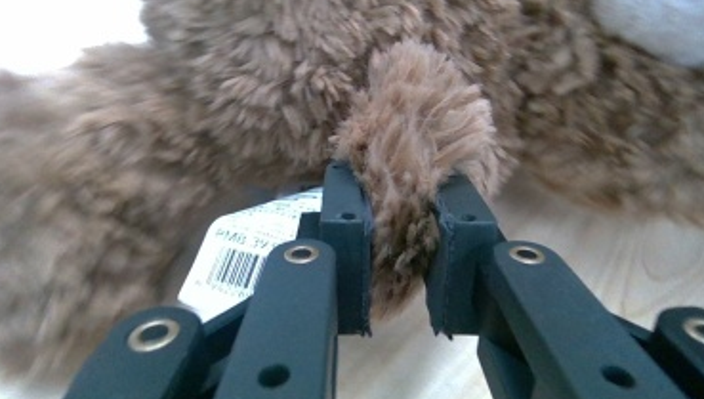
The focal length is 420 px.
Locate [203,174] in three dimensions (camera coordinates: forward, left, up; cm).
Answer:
(13.8, 4.9, 0.8)

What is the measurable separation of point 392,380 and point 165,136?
113mm

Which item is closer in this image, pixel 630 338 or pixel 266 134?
pixel 630 338

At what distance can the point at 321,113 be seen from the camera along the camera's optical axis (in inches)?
4.86

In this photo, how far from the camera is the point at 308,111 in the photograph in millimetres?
124

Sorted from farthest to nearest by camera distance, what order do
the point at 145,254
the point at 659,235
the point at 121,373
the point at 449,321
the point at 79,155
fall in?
the point at 659,235
the point at 145,254
the point at 79,155
the point at 449,321
the point at 121,373

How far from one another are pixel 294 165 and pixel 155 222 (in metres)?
0.048

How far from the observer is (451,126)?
98 mm

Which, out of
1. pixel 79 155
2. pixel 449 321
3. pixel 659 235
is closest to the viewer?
pixel 449 321

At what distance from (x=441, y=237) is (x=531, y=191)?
141mm

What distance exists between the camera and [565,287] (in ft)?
0.218

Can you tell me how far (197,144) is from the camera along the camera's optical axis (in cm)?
13.1

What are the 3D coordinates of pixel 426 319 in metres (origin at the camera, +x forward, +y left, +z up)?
(0.163, -0.030, -0.048)

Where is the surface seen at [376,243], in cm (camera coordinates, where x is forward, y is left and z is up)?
(9.0, -0.5, -1.0)

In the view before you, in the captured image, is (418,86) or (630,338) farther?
(418,86)

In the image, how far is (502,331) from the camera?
7.5 centimetres

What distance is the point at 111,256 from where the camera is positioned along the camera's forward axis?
0.408 ft

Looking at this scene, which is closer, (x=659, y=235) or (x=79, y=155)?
(x=79, y=155)

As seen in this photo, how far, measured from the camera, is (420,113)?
0.098 metres

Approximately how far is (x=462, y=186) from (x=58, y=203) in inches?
4.05

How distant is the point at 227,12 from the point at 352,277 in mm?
80

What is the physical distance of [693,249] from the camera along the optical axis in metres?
0.194

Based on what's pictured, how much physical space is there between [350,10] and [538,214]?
0.138m
